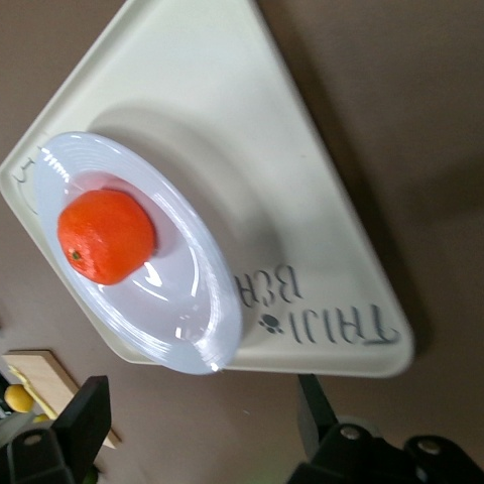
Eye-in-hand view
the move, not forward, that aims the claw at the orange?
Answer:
Left: 3.0 inches / up: 2.0 inches.
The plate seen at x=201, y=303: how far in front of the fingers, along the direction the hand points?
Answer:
6.5 inches.
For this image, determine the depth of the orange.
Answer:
10.9 inches.
